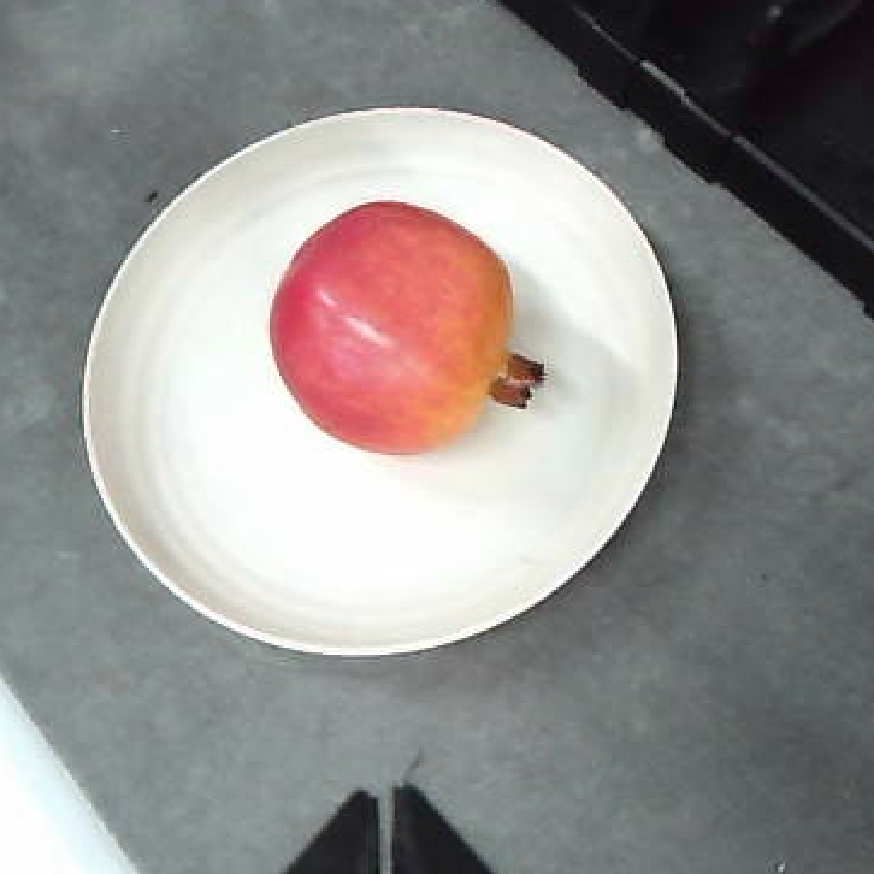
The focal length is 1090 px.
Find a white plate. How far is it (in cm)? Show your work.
Location: (321, 545)
Edges: (85, 381), (675, 381)
Apparent size = 675 - 85 = 590 px
Physical size ≈ 19.9 cm
Depth = focal length * physical size / apparent size = 1090 * 19.9 / 590 = 36.8 cm
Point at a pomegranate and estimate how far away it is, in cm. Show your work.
Location: (391, 314)
Edges: (345, 215), (447, 438)
Apparent size = sqrt((447 - 345)^2 + (438 - 215)^2) = 245 px
Physical size ≈ 7.2 cm
Depth = focal length * physical size / apparent size = 1090 * 7.2 / 245 = 32.0 cm
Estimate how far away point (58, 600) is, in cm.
38.5
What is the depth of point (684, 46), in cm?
38.2
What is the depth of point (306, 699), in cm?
36.3
